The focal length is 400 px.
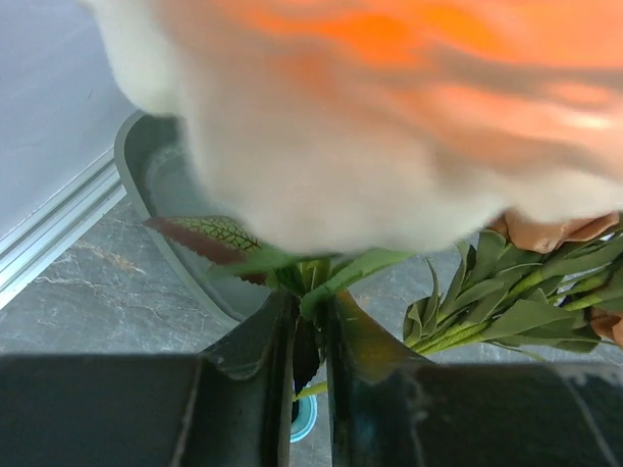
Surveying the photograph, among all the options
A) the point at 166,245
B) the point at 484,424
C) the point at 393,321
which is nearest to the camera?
the point at 484,424

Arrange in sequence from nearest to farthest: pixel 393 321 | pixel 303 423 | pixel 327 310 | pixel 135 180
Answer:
1. pixel 327 310
2. pixel 303 423
3. pixel 135 180
4. pixel 393 321

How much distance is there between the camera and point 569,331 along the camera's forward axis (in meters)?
0.148

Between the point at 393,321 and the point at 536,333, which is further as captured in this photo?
the point at 393,321

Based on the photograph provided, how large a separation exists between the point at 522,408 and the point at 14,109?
40.1cm

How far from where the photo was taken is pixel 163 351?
1.169 feet

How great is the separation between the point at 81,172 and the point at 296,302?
38.6 centimetres

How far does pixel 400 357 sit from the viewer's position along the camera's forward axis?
77 mm

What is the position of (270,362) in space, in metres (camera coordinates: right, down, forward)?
(-0.008, 0.024, 0.075)

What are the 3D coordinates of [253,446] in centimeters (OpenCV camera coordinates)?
(-0.9, 3.2, 5.9)

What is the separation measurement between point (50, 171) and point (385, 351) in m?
0.426

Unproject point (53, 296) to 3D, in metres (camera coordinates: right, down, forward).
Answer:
(-0.228, 0.055, 0.351)

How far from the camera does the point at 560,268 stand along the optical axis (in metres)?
0.140

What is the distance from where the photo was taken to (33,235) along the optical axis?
1.245 ft

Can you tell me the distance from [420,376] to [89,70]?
1.382 feet

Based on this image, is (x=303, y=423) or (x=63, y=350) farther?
(x=63, y=350)

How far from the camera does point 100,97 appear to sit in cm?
39.6

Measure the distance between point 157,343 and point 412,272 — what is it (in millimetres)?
278

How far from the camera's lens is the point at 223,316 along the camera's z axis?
32.1 cm

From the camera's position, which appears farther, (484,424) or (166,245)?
(166,245)

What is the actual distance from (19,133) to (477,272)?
0.375 m

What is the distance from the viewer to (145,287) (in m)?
0.375

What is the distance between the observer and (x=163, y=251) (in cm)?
33.0
